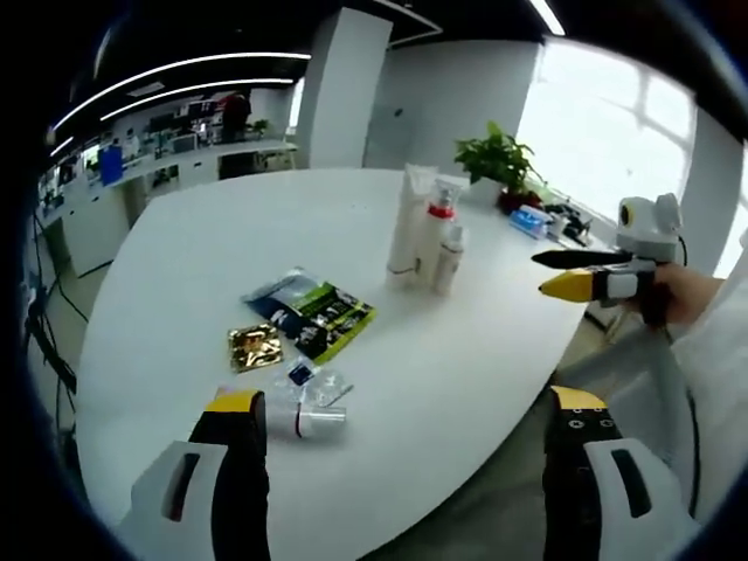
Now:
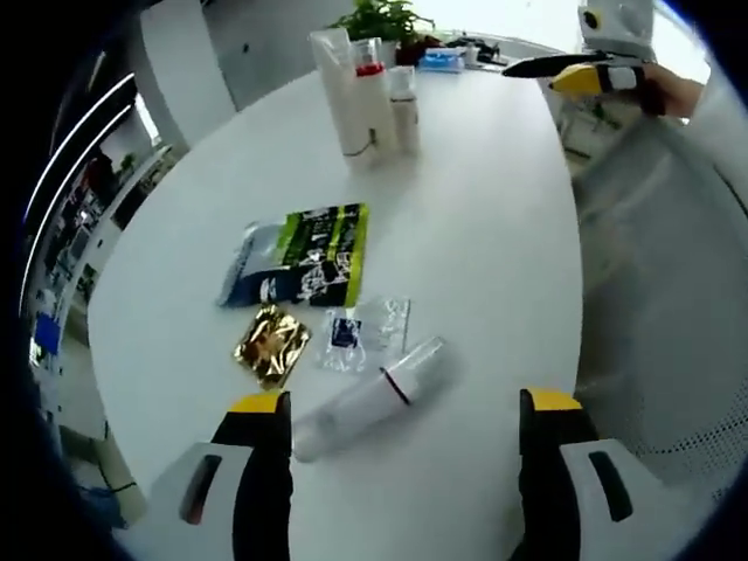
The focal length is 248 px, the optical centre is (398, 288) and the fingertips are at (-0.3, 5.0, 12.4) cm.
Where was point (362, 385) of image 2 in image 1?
[283, 404]
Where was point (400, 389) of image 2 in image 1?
[298, 424]
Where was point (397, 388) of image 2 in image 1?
[298, 422]
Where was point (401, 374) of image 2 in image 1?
[305, 417]
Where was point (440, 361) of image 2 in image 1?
[335, 428]
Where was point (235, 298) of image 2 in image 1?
[257, 304]
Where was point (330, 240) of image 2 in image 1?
[336, 318]
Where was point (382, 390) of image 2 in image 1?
[290, 418]
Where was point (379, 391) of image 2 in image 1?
[288, 417]
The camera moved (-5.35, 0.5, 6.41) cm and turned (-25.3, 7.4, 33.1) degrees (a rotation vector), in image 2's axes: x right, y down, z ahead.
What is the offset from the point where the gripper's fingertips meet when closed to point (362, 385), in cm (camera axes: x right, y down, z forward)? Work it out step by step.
Same point in image 1: (283, 404)
Lens distortion: large, but it has little effect on this depth
Without the rotation = (283, 404) rotated by (25.3, -7.4, -33.1) degrees = (310, 342)
Shift in x = 310 - 362 = -52 px
Pixels from centre = 310 - 398 = -88 px
Depth = (focal length · move right - pixels from centre · move ahead) / shift = (248 · (-5.35) - (-88) · 6.41) / (-52) = (-1326.8 - (-564.08)) / (-52) = -762.72 / (-52) = 14.7 cm
Right of the camera ≈ -2.3 cm
Down from the camera ≈ 6.1 cm
From the fingertips = (right, down, depth) - fingertips = (-2.3, 6.1, 14.7) - (-0.3, 5.0, 12.4) = (-2.0, 1.1, 2.3) cm
Between the fingers? no
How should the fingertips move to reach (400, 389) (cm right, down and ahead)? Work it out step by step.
Same point in image 1: (298, 424)
Lens distortion: large, but it has little effect on this depth
Without the rotation = (298, 424) rotated by (25.3, -7.4, -33.1) degrees = (332, 346)
Shift in x = 332 - 400 = -68 px
Pixels from centre = 332 - 398 = -66 px
Depth = (focal length · move right - pixels from centre · move ahead) / shift = (248 · (-5.35) - (-66) · 6.41) / (-68) = (-1326.8 - (-423.06)) / (-68) = -903.74 / (-68) = 13.3 cm
Right of the camera ≈ 0.1 cm
Down from the camera ≈ 5.8 cm
From the fingertips = (right, down, depth) - fingertips = (0.1, 5.8, 13.3) - (-0.3, 5.0, 12.4) = (0.4, 0.8, 0.9) cm
Between the fingers? maybe
